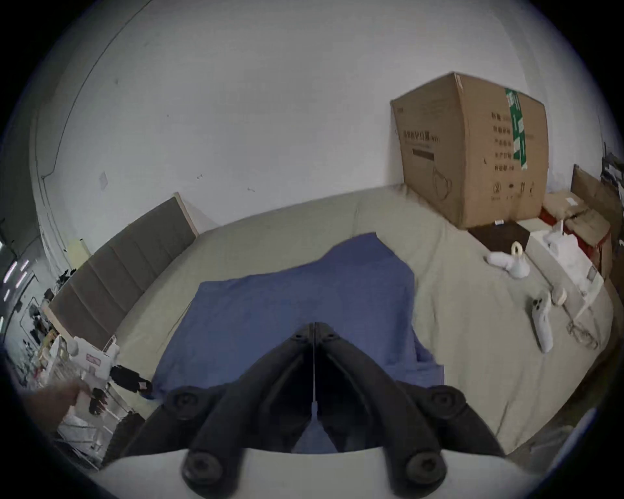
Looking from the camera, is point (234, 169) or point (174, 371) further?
point (234, 169)

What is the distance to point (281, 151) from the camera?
37.51 inches

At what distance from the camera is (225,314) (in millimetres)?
452

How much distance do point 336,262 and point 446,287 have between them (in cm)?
29.7

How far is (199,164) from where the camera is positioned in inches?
39.57

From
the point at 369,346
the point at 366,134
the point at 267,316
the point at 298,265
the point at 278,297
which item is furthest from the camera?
the point at 366,134

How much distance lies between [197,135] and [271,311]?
118.9cm

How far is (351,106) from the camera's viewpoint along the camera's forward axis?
77.9 cm

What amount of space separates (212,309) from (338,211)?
0.66 metres

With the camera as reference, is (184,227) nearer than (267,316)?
No

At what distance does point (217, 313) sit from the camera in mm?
461

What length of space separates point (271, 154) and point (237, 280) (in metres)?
0.76

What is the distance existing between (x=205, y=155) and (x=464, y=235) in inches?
55.23

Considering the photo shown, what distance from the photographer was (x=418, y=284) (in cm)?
36.9

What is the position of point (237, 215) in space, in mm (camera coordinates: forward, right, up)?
(1201, -514, 240)

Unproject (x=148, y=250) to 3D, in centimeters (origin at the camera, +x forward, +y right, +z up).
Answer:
(81.9, -97.3, -0.5)

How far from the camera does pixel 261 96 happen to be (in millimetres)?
771

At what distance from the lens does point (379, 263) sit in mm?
462

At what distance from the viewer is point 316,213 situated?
88.9cm

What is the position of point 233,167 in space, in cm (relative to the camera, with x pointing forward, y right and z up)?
(101.5, -48.7, 51.7)

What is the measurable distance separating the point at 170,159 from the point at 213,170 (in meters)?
0.40

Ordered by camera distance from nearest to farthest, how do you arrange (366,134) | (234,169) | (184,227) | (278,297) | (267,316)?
(267,316)
(278,297)
(366,134)
(234,169)
(184,227)

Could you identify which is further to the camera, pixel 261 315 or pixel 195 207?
pixel 195 207
